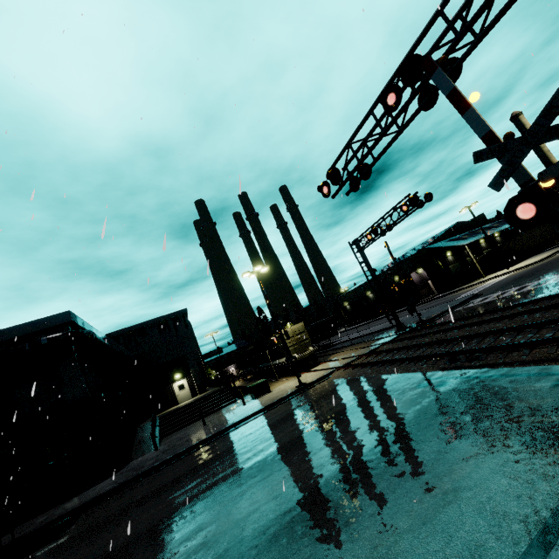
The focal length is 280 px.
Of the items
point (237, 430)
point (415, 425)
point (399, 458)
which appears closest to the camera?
point (399, 458)

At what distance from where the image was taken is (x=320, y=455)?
7.99 meters

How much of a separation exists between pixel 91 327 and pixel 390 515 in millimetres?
25188

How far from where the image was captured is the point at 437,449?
5.89 metres

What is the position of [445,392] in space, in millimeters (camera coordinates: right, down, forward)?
(5034, 3440, 8500)

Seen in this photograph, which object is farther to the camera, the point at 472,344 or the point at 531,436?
the point at 472,344

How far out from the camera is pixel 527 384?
22.6 ft

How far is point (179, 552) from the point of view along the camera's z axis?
247 inches

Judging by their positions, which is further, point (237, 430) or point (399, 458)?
point (237, 430)

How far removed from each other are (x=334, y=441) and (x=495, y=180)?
26.1ft

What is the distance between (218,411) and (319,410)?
14499mm

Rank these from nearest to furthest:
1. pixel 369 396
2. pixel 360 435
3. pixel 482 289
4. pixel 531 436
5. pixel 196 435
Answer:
pixel 531 436, pixel 360 435, pixel 369 396, pixel 196 435, pixel 482 289

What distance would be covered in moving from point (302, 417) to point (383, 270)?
51559mm

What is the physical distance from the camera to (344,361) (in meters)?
21.0

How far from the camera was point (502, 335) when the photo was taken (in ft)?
36.4

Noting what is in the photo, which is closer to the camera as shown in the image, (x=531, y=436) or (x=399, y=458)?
(x=531, y=436)

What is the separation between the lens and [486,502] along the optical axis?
4121 millimetres

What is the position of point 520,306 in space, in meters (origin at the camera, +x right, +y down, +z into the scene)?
(12.37, 1.37, 14.37)

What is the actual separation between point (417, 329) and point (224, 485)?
17.0m

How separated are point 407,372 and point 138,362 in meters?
40.5

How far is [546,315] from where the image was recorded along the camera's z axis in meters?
11.3

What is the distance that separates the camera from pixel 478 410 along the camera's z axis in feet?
21.9

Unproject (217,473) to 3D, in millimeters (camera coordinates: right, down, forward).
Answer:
(-2262, 7040, 10125)
